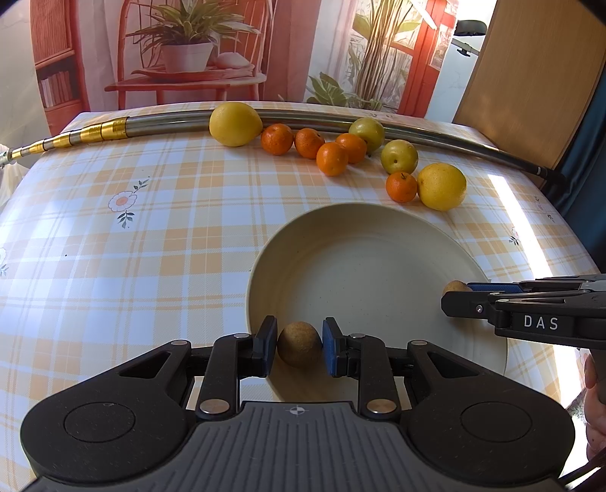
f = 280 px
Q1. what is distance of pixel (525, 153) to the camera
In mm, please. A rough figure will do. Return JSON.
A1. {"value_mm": 521}

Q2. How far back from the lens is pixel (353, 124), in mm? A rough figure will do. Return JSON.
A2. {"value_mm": 332}

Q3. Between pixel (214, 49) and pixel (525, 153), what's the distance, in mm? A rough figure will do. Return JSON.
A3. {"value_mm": 846}

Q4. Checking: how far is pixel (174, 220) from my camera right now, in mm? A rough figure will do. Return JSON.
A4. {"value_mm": 233}

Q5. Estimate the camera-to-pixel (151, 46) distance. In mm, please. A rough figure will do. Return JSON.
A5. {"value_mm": 513}

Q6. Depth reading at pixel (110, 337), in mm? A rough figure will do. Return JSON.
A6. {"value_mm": 159}

